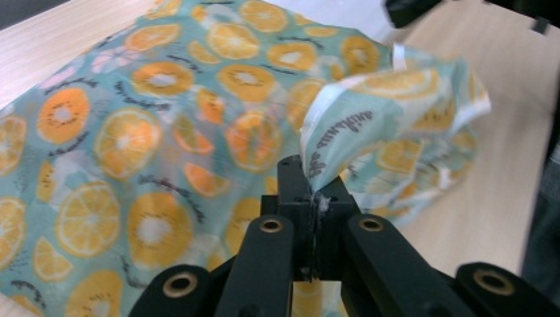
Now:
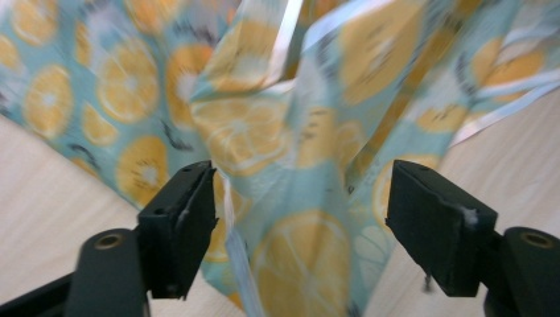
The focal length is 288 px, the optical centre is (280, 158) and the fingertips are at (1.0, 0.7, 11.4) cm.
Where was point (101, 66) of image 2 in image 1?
[62, 202]
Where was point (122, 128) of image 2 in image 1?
[77, 263]
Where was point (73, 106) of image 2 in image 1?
[25, 240]
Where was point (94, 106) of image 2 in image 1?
[50, 241]
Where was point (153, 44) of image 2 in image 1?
[118, 187]
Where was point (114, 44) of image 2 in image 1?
[80, 184]
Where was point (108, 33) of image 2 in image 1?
[76, 175]
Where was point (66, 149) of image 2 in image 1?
[7, 287]
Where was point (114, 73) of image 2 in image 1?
[75, 209]
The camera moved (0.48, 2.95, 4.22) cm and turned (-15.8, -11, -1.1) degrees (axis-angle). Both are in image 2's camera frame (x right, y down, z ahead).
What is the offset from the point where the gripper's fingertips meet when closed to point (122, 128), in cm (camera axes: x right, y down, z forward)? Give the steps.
Match in image 1: (77, 263)
Lens distortion: small
With the camera's turn undone = (77, 263) rotated by (15.8, 11, 1.1) degrees = (158, 170)
Parallax in y = 170 - 128 = 42 px
Pixels from centre = 170 - 158 = 12 px
Depth = (focal length · move down - pixels from centre · move ahead) / parallax = (288 · 2.95 - 12 · 4.22) / 42 = (849.6 - 50.64) / 42 = 798.96 / 42 = 19.0 cm
Right of the camera = (x - centre x) · depth / focal length = (122 - 280) · 19.0 / 288 = -10.4 cm
Down from the camera = (y - centre y) · depth / focal length = (128 - 158) · 19.0 / 288 = -2.0 cm
Offset = (right, down, depth) - fingertips = (-10.4, -2.0, 19.0) - (1.0, 0.7, 11.4) = (-11.4, -2.7, 7.6) cm
Between the fingers? no
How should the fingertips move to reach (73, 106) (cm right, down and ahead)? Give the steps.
Match in image 1: (25, 240)
Lens distortion: small
With the camera's turn undone = (25, 240) rotated by (15.8, 11, 1.1) degrees = (116, 150)
Parallax in y = 150 - 106 = 44 px
Pixels from centre = 150 - 158 = -8 px
Depth = (focal length · move down - pixels from centre · move ahead) / parallax = (288 · 2.95 - (-8) · 4.22) / 44 = (849.6 - (-33.76)) / 44 = 883.36 / 44 = 20.1 cm
Right of the camera ≈ -14.6 cm
Down from the camera ≈ -3.7 cm
Offset = (right, down, depth) - fingertips = (-14.6, -3.7, 20.1) - (1.0, 0.7, 11.4) = (-15.6, -4.4, 8.7) cm
Between the fingers? no
